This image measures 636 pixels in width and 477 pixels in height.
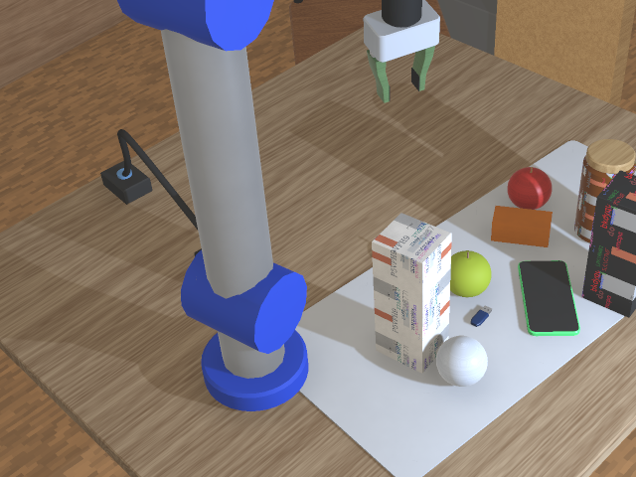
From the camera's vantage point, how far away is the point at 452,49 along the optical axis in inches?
77.08

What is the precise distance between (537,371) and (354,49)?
0.89 meters

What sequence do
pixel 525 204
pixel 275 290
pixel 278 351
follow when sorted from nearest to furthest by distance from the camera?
pixel 275 290, pixel 278 351, pixel 525 204

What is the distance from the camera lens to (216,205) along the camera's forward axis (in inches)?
43.65

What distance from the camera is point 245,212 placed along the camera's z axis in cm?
112.2

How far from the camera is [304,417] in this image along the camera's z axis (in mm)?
1292

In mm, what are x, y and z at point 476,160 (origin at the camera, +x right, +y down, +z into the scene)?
(269, -132, 1682)

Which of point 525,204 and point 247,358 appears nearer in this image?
point 247,358

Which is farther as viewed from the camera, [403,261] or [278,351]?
[278,351]

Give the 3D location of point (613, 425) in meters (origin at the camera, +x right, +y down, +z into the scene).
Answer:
(0.372, 0.236, 1.252)

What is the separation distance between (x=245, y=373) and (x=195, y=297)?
0.438 feet

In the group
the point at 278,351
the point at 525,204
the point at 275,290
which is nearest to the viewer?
the point at 275,290

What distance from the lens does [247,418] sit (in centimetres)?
129.7

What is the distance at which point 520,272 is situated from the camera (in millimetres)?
1455

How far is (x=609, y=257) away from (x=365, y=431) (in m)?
0.41

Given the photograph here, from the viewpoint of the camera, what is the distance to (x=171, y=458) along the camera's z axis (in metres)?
1.26

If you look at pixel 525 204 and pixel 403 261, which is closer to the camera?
pixel 403 261

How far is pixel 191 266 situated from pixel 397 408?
1.072 ft

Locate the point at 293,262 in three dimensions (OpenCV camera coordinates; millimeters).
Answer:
(-37, 37, 1519)

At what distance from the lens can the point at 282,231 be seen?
1.58 metres

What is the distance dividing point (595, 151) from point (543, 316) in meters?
0.25

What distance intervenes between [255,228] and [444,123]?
71.7cm

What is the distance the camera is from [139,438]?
1284 mm
